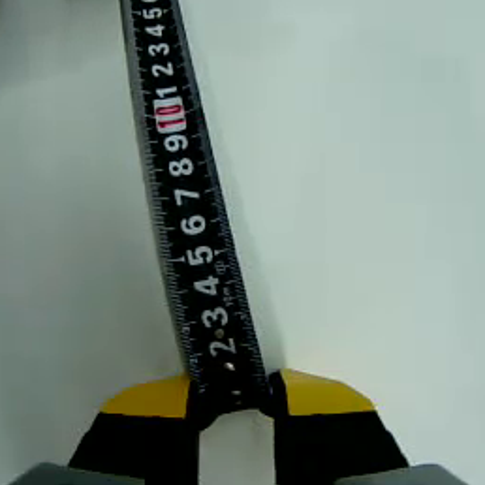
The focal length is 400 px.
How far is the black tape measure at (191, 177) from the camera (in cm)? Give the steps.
Physical size ≈ 2.3 cm
Endpoints: (147, 188), (217, 172)
Size in the image = √((217 − 147)² + (188 − 172)²) = 72 px
Depth = focal length × physical size / size in the image = 400 × 2.3 / 72 = 12.8 cm
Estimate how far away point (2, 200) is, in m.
0.143
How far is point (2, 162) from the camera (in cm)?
14.7
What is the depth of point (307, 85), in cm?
15.1
